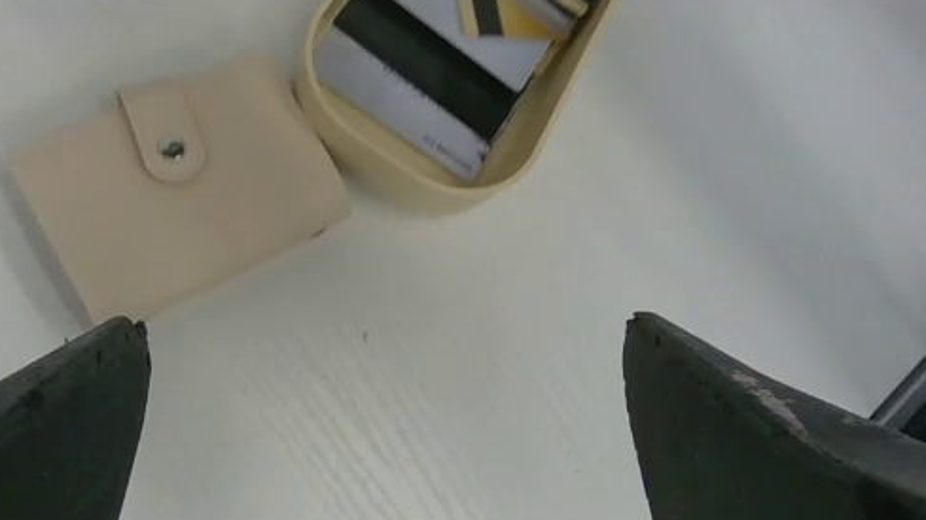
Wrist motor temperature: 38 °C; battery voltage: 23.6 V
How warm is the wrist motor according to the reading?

38 °C

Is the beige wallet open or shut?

Shut

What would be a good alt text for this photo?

A beige wallet and a yellowish container of cards sit on a white surface, seen between two dark gripper fingers.

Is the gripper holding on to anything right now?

No, there is nothing between its fingers.

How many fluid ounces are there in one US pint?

There are 16 US fluid ounces in one US pint.

Tell me the width of the card holder @ (180, 184) in the real world. In metres, please. Answer in a sentence.

Side to side, the width of the card holder @ (180, 184) is about 0.104 m.

